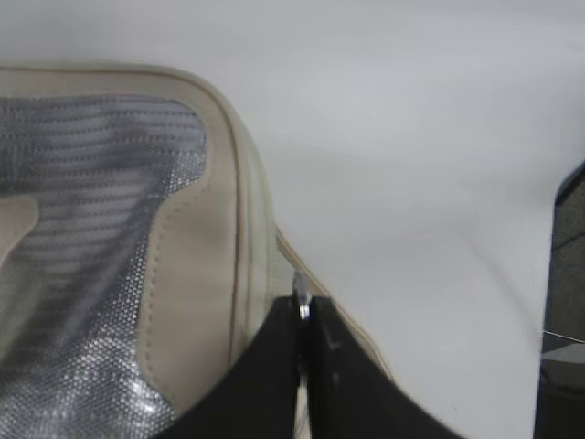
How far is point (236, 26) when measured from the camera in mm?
314

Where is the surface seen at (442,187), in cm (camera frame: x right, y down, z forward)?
(8.7, -1.2, 26.6)

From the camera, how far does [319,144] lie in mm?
277

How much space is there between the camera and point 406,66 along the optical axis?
30.2cm

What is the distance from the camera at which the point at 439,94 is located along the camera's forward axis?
293 mm

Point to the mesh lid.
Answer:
(92, 230)

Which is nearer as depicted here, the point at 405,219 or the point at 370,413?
the point at 370,413

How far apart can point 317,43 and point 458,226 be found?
0.508 feet

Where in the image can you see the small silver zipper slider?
(301,298)

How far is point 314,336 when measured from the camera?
3.77 inches

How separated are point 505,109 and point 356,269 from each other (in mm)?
148

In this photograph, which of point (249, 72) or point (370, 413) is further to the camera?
point (249, 72)

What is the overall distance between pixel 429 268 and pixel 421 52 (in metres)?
0.152

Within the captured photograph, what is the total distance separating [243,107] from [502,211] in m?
0.169

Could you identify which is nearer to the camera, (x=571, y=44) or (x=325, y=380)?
(x=325, y=380)

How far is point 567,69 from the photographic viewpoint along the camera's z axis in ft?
0.995

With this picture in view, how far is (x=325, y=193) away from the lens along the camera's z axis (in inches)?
10.32

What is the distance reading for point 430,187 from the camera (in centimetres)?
26.5

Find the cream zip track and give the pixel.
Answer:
(257,257)

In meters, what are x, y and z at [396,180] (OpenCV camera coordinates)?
(0.060, -0.016, 0.267)
